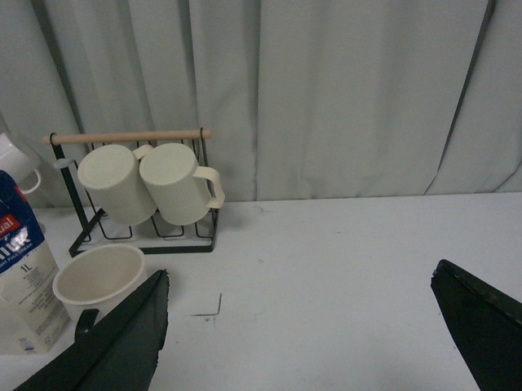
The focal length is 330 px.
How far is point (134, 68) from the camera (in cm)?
46.1
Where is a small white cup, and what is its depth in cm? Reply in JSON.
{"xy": [103, 274], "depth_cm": 40.0}
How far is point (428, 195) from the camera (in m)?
0.630
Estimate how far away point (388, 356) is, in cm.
34.8
